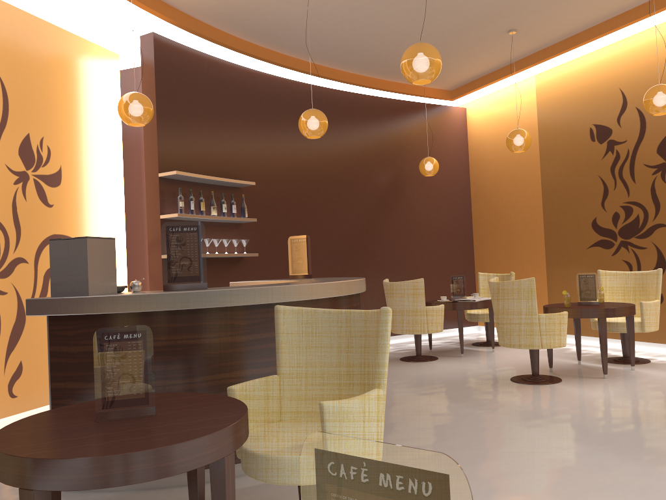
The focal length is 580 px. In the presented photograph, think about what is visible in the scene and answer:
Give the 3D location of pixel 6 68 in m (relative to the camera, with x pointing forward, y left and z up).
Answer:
(5.33, 3.02, 1.68)

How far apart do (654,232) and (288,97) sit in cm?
494

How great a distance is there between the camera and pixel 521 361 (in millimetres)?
6700

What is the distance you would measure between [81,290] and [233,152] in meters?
4.07

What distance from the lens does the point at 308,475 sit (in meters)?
0.65

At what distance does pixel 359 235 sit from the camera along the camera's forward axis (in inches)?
338

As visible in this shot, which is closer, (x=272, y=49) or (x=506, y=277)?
(x=272, y=49)

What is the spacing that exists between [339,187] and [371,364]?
593cm

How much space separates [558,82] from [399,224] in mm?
3033

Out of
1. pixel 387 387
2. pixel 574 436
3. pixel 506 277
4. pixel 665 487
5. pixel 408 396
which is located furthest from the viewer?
pixel 506 277

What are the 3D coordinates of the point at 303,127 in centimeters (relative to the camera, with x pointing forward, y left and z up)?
(567, 29, 120)

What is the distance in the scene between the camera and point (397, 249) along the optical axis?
8.97 meters

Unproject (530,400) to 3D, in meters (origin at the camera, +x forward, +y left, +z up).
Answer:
(4.84, -1.66, -1.26)

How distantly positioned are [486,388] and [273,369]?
2662 millimetres

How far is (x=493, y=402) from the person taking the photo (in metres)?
4.86

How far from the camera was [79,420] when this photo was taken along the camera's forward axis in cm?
211

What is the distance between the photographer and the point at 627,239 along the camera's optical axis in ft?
23.8

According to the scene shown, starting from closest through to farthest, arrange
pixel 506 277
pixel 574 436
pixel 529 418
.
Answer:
1. pixel 574 436
2. pixel 529 418
3. pixel 506 277

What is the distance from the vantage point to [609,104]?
24.3 ft

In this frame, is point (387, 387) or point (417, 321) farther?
point (417, 321)

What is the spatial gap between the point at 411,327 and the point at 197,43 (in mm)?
4187

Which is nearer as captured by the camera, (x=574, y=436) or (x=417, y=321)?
(x=574, y=436)

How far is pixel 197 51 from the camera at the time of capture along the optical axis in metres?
6.73
